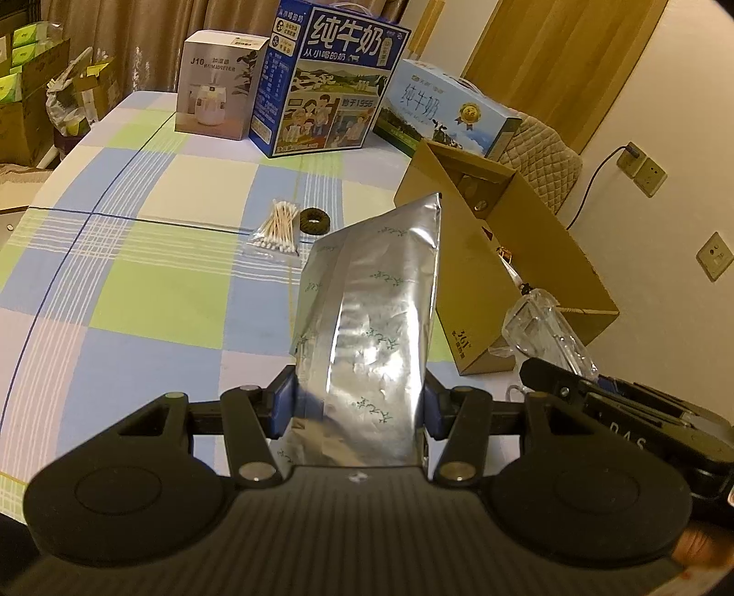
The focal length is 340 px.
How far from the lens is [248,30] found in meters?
1.16

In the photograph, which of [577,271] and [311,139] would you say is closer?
[577,271]

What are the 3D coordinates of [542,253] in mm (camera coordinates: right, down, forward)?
(312, -63, 518)

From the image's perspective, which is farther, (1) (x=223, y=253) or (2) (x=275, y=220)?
(2) (x=275, y=220)

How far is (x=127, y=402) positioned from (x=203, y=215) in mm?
271

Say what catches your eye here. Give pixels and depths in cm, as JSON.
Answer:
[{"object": "silver foil pouch", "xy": [372, 312], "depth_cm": 15.0}, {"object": "light-blue milk carton", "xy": [445, 115], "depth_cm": 64.0}, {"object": "checked tablecloth", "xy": [152, 284], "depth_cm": 33.1}, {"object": "white humidifier box", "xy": [214, 91], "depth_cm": 48.4}, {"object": "blue milk carton", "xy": [330, 83], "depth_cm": 50.4}]

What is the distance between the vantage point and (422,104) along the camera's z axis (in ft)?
2.17

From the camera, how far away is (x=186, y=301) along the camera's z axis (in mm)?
336

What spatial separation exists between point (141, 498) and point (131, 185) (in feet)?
1.68

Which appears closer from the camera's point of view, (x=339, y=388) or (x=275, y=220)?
(x=339, y=388)

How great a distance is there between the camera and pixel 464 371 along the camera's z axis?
382 millimetres

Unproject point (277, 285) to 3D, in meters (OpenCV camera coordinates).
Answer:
(-0.093, -0.006, 0.392)

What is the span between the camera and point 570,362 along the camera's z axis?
7.01 inches

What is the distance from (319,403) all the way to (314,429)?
1.1 cm

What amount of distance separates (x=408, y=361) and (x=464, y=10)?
1.03m

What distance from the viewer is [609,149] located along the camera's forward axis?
0.78 m

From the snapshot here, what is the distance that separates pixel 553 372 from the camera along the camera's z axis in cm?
17.4

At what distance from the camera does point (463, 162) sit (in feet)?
1.77
